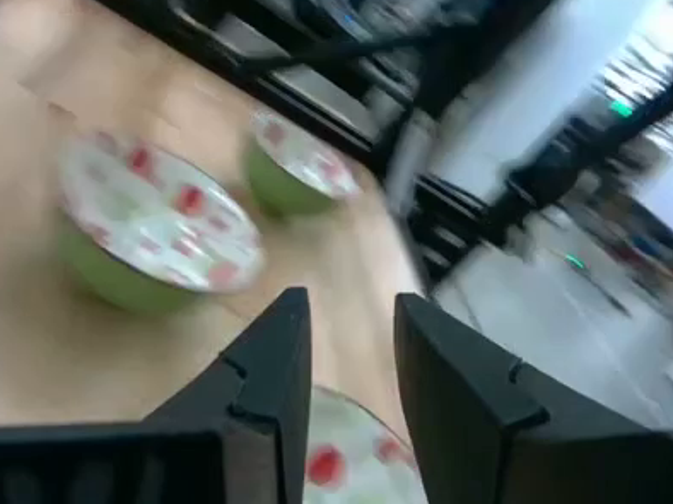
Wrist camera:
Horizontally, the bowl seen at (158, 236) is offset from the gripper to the left.
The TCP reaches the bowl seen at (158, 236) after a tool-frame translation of 0.103 m left, 0.070 m down and 0.218 m forward.
